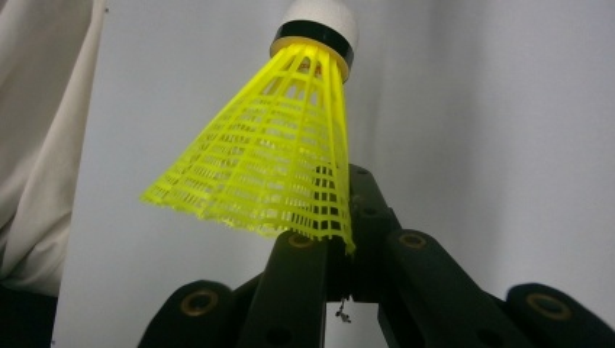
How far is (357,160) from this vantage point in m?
0.20

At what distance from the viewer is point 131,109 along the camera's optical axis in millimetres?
193

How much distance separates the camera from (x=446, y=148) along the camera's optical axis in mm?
197

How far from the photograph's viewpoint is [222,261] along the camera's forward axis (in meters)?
0.19

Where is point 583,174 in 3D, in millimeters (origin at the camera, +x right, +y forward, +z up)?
(176, 198, 0)

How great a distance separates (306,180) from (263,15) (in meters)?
0.16

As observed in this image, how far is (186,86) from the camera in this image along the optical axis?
0.20 metres

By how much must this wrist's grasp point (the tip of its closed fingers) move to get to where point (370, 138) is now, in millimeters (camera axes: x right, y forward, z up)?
(31, 84, 31)

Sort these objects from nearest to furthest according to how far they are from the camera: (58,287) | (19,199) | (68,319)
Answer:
(68,319) → (19,199) → (58,287)

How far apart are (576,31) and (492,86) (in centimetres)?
6.7

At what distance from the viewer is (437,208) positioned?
195 millimetres

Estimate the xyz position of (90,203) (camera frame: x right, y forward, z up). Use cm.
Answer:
(-13.0, 18.9, -1.7)

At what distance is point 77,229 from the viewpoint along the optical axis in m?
0.19

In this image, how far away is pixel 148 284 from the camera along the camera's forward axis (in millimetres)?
186

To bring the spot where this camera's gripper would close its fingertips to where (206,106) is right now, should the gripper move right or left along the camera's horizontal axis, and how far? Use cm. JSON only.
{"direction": "left", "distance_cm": 7.0}

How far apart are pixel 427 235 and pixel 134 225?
0.17 m

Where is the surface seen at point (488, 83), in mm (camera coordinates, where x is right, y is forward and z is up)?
(116, 200, 59)

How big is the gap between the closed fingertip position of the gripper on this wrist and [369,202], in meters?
0.03

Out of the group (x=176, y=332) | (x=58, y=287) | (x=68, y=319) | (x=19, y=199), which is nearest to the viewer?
(x=176, y=332)

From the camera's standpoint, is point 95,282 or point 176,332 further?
point 95,282

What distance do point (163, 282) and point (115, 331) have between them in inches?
1.55

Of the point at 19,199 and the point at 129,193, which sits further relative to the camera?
the point at 19,199

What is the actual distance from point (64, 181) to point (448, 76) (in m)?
0.27

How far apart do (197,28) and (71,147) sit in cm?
11.7

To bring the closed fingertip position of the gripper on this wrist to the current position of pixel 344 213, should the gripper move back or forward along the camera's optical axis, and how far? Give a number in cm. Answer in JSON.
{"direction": "back", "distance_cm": 3.2}

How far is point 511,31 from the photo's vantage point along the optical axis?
202 millimetres
